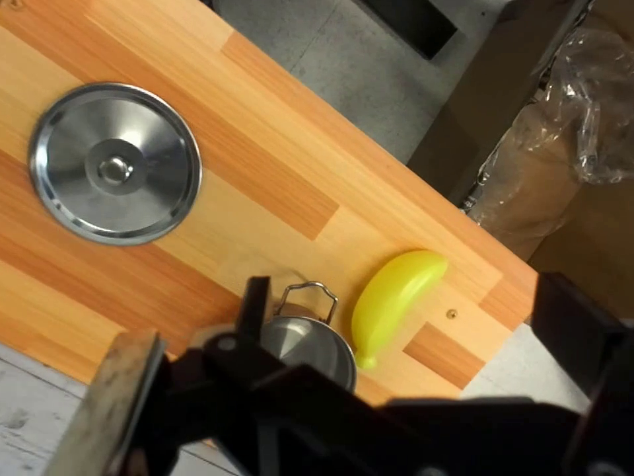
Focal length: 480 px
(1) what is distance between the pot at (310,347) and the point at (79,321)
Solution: That's roughly 154 millimetres.
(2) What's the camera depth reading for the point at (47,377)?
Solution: Looks like 322 millimetres.
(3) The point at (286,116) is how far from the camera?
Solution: It's about 301 millimetres away.
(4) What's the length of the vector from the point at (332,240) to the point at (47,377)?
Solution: Best guess: 208 millimetres.
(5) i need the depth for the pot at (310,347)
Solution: About 339 millimetres from the camera.
